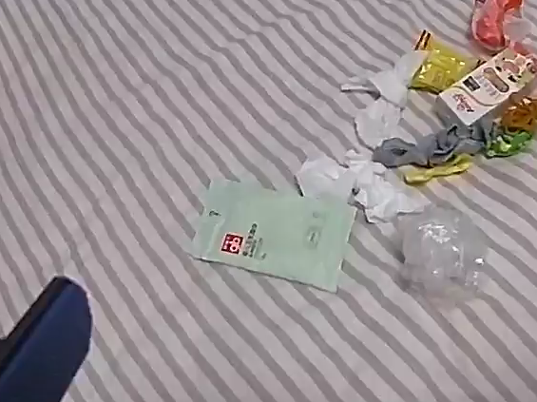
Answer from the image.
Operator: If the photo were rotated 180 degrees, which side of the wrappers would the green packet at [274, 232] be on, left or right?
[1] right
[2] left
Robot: 1
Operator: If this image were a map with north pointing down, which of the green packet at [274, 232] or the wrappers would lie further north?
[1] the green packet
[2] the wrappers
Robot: 1
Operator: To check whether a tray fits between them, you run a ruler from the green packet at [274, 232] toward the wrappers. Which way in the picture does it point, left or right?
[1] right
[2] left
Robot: 1
